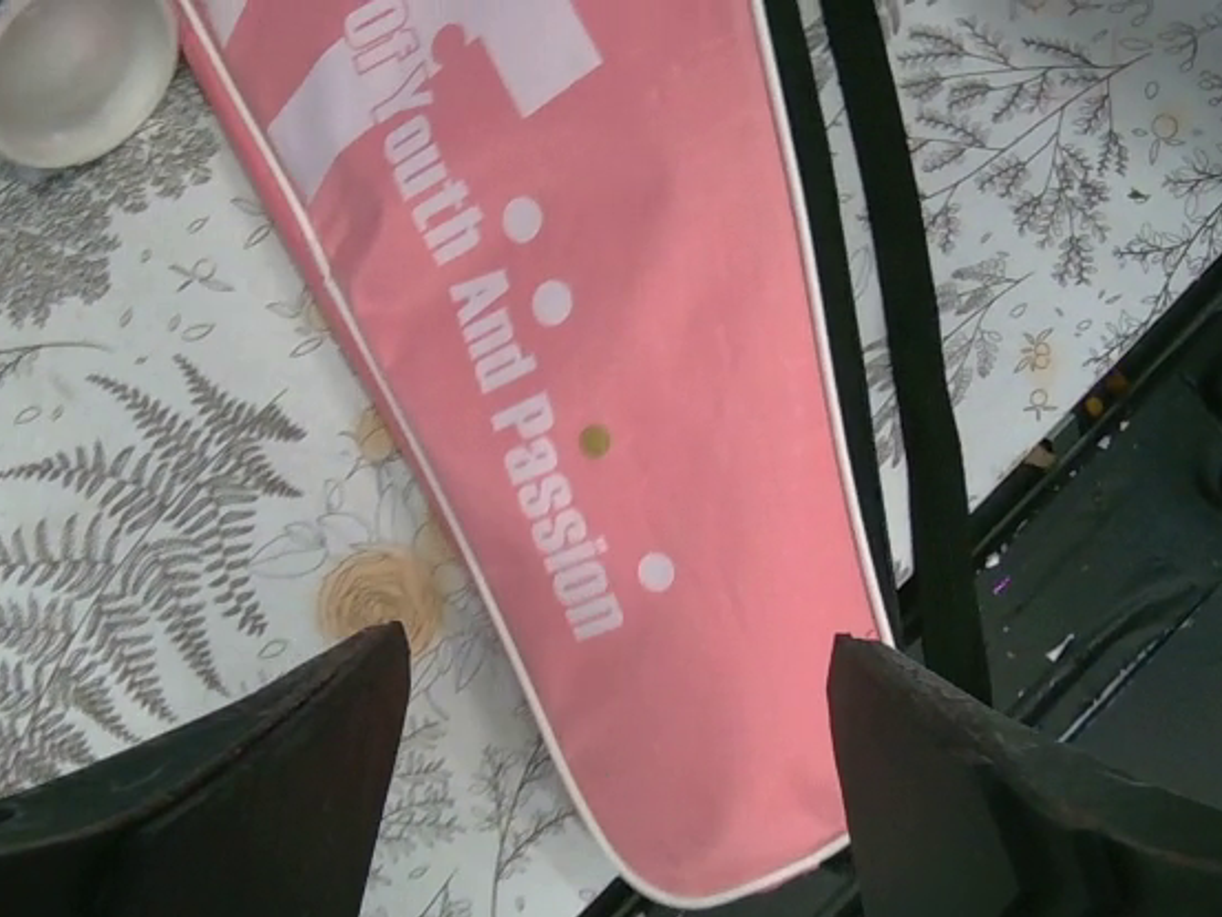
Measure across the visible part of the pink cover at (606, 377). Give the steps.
Actual span ≈ 12.9 cm
Opposite edges: (421, 474), (813, 270)
Span in pixels = sqrt((813 - 421)^2 + (474 - 270)^2) = 442 px
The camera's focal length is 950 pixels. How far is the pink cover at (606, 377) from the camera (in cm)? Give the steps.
Depth = focal length * actual span / span in pixels = 950 * 12.9 / 442 = 27.7 cm
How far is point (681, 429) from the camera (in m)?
0.275
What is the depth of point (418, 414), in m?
0.284
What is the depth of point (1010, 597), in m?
0.313
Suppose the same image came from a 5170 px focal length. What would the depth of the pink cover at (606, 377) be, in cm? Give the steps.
Depth = focal length * actual span / span in pixels = 5170 * 12.9 / 442 = 150.9 cm
